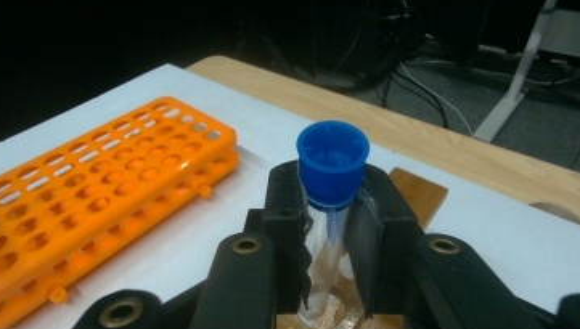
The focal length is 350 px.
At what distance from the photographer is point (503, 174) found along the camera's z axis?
36.0 cm

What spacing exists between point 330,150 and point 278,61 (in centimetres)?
160.4

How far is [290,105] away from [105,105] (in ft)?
0.83

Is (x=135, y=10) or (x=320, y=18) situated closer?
(x=135, y=10)

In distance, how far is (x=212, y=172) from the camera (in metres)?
0.33

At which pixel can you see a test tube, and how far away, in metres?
(325, 222), 0.079 metres

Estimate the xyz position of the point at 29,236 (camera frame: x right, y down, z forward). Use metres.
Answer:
(-0.186, 0.052, 0.247)

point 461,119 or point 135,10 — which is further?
point 461,119

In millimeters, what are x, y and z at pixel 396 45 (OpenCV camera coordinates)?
(533, -597, 1765)

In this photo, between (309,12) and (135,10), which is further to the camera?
(309,12)

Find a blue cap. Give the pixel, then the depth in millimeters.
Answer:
(333,164), 73 millimeters

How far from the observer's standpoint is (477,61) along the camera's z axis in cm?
184.4

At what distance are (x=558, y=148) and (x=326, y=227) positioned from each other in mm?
1576

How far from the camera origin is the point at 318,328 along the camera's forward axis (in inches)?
5.88

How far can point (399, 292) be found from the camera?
78 millimetres

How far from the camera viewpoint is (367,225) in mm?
77

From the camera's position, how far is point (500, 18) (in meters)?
1.81

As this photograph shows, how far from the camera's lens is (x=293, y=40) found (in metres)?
1.58
